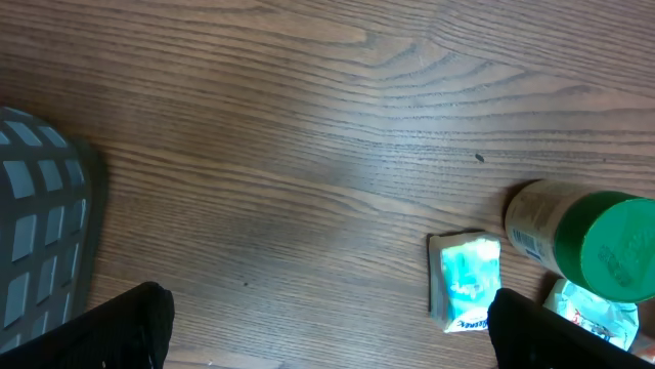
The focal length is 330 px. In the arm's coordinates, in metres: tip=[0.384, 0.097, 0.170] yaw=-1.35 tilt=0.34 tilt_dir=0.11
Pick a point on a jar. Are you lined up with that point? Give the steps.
Jar: at (578, 226)
Going straight down, the gripper lands at: (318, 201)
Gap right in the picture: about 0.157 m
Gap up in the picture: about -0.002 m
Picture right, in the arm's axes = (cos(yaw), sin(yaw)) = (cos(-1.35), sin(-1.35)) = (0.219, -0.976)
Picture up, in the arm's axes = (-sin(yaw), cos(yaw)) = (0.976, 0.219)
Move = gap right * picture right + gap up * picture up = 0.157 * (0.219, -0.976) + (-0.002) * (0.976, 0.219) = (0.032, -0.154) m
New position = tip + move = (0.384, 0.097) + (0.032, -0.154) = (0.416, -0.057) m
Length of the move = sqrt(0.032^2 + (-0.154)^2) = 0.157 m
Lined up (within 0.02 m)? 0.157 >= 0.02, so no
